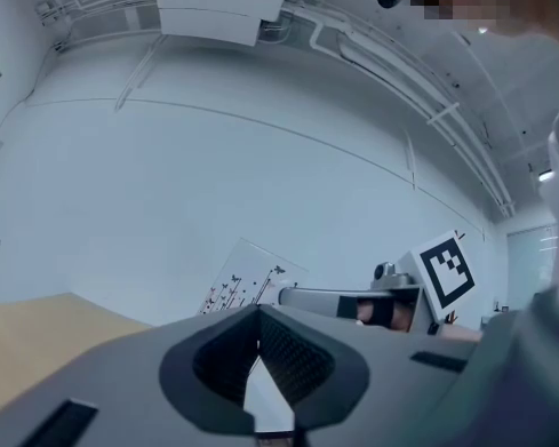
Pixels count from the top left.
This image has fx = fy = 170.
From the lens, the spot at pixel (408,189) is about 141.2 cm away.
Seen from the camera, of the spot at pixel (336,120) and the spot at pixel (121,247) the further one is the spot at pixel (336,120).
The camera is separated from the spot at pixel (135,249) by 70.3 cm.
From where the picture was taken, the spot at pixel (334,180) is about 114.5 cm away.
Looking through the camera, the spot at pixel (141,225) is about 73.2 cm away.
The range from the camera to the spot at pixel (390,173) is 136.0 cm.
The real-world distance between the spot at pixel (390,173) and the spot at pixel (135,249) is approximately 191.2 cm.
